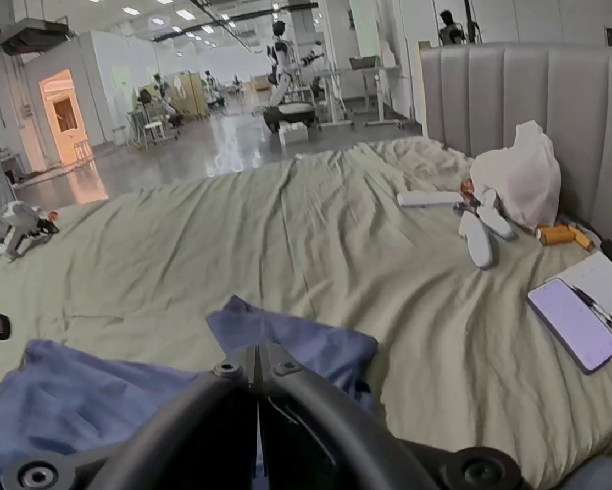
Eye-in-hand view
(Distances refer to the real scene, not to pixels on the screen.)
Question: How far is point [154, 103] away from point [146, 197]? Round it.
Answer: Estimated: 582 cm.

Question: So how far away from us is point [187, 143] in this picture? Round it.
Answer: It's roughly 472 cm from the lens.

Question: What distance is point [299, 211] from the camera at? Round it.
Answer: About 75 cm from the camera.

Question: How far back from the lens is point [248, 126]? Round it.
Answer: It's about 493 cm away.

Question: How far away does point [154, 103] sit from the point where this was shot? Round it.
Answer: I'd say 550 cm.

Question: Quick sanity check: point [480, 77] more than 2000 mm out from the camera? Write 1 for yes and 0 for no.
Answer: 0

